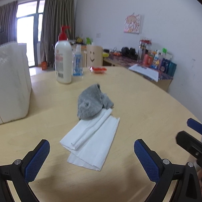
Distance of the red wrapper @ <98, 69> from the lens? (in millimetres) 440 mm
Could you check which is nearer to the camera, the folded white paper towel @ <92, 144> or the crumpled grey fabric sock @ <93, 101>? The folded white paper towel
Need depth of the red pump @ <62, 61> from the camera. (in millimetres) 281 mm
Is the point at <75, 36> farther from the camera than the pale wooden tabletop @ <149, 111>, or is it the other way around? The point at <75, 36>
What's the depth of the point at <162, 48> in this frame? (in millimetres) 862 mm
